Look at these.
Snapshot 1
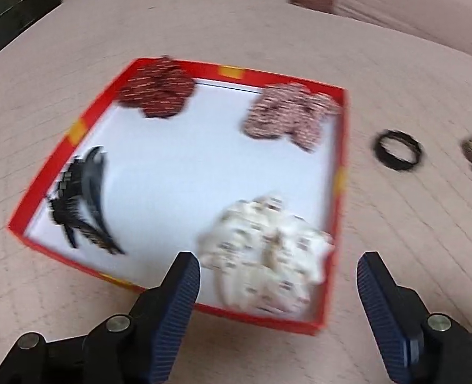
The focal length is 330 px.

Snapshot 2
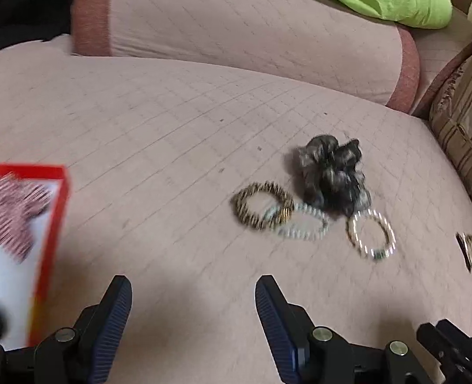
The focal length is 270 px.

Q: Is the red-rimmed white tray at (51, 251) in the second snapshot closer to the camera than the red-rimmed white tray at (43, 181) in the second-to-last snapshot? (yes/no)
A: Yes
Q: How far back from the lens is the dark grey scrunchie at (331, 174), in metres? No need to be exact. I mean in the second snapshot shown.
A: 0.27
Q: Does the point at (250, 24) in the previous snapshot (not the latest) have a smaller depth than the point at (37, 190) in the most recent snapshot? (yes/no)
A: No
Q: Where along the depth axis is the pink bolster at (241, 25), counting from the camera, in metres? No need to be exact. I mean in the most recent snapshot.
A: 0.44
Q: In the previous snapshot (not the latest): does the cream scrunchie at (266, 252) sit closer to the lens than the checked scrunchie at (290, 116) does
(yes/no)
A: Yes
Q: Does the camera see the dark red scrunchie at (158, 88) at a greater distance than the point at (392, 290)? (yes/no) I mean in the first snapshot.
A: Yes
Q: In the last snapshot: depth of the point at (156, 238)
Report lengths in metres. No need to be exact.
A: 0.22
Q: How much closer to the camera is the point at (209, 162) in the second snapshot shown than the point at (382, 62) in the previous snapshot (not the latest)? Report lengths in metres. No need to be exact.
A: 0.13
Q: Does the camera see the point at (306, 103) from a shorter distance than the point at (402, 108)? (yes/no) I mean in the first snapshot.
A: Yes
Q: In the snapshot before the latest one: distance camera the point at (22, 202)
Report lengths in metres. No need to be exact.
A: 0.25
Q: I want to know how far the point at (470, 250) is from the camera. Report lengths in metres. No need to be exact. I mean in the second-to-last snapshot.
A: 0.24
